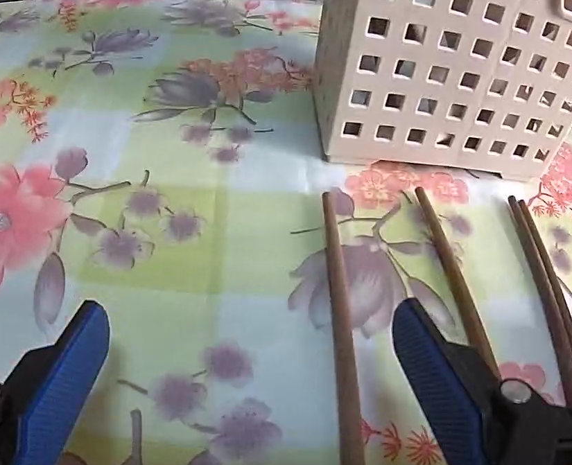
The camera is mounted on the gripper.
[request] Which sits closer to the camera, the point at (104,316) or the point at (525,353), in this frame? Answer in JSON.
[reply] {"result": "point at (104,316)"}
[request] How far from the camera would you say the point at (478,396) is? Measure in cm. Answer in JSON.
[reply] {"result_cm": 8}
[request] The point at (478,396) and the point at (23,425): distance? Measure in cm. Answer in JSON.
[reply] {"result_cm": 9}
